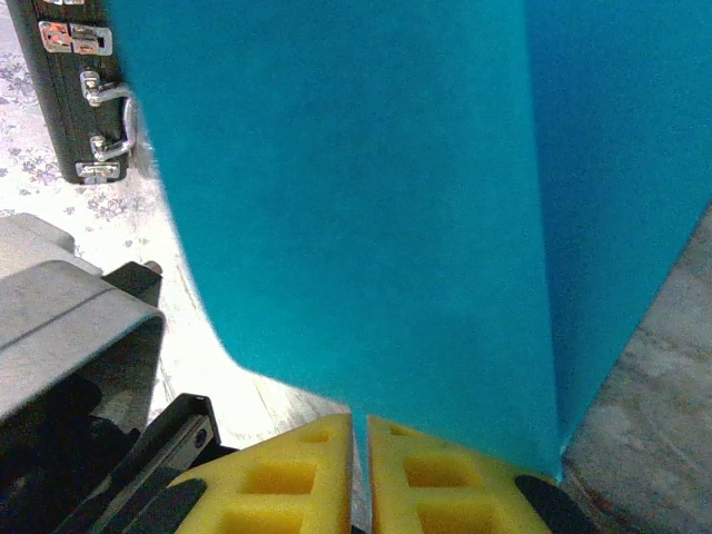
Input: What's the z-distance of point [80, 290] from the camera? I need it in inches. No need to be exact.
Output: Roughly 3 inches.
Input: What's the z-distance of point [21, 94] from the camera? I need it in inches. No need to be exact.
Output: Roughly 22 inches.
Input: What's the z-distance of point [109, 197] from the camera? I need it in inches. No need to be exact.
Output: Roughly 25 inches.
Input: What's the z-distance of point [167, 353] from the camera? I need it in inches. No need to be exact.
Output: Roughly 22 inches.
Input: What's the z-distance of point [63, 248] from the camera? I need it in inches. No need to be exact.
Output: Roughly 4 inches.
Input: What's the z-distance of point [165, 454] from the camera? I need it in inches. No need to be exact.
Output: Roughly 5 inches.
